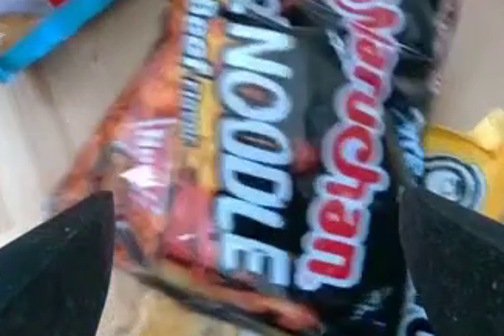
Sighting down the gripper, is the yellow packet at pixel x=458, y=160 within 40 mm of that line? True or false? false
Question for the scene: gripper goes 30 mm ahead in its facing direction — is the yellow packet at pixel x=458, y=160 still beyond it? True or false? true
